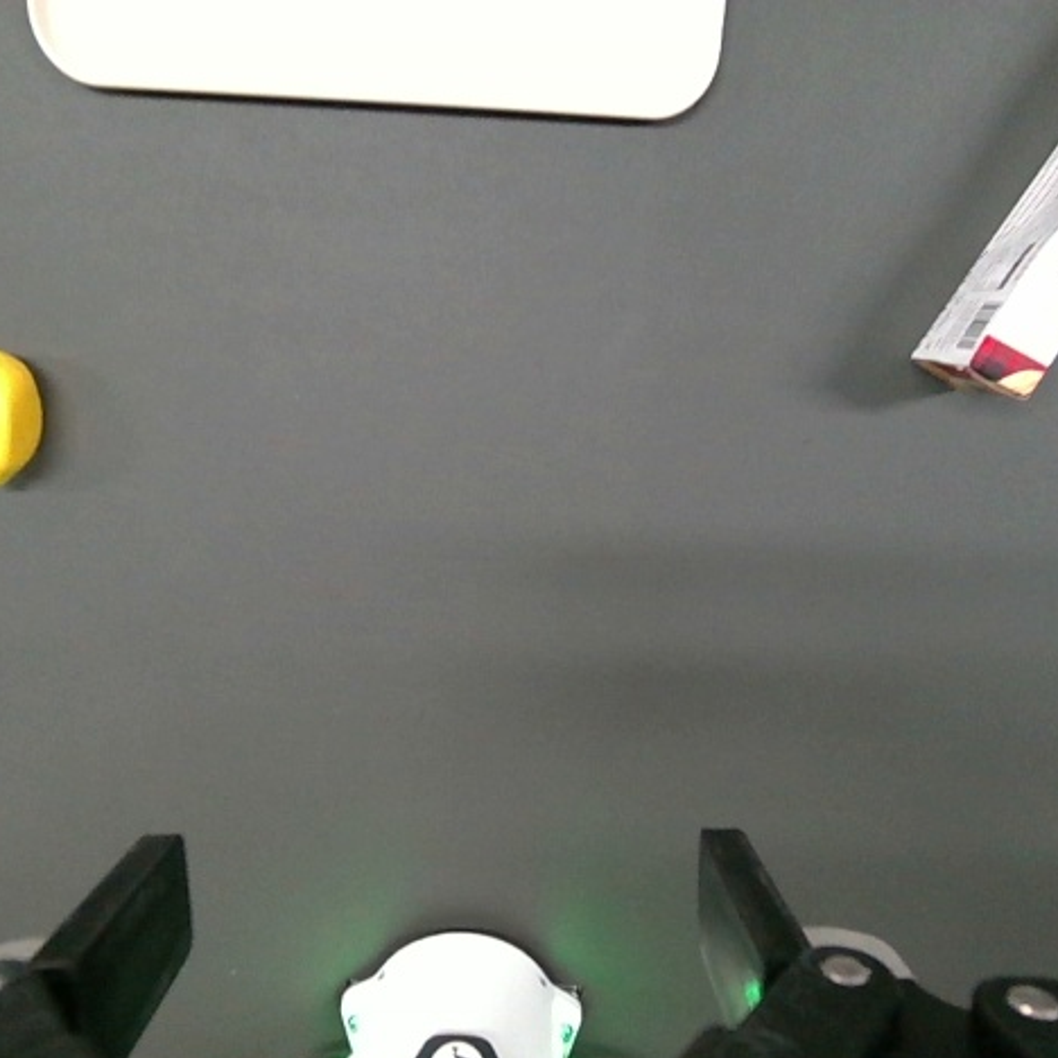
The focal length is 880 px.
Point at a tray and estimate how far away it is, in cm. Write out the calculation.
Pixel: (383, 59)
Endpoints: (48, 61), (717, 61)
Size in pixels = 717 - 48 = 669 px
True size: about 37.0 cm
Distance from the camera = focal length * true size / size in pixels = 880 * 37.0 / 669 = 48.7 cm
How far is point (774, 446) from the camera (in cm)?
54.2
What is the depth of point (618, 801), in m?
0.62
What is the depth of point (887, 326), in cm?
52.2
